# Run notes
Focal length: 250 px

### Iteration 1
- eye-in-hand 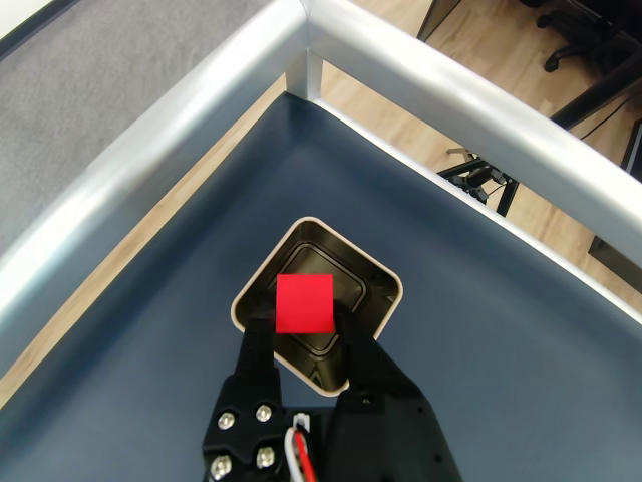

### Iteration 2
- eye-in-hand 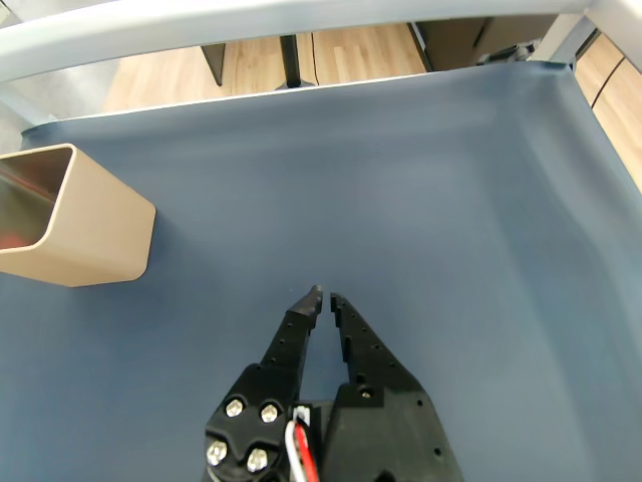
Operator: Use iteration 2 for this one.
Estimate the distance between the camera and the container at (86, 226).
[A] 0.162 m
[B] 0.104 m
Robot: [A] 0.162 m
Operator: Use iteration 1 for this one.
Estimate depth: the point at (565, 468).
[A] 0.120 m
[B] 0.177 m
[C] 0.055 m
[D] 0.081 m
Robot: [B] 0.177 m
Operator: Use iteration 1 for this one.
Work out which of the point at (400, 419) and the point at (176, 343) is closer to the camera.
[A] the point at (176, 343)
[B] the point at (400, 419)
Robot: [B] the point at (400, 419)
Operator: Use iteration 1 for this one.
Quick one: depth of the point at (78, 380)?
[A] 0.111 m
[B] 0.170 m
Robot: [B] 0.170 m
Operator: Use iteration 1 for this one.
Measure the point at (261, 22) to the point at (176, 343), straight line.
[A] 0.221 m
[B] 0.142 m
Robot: [A] 0.221 m
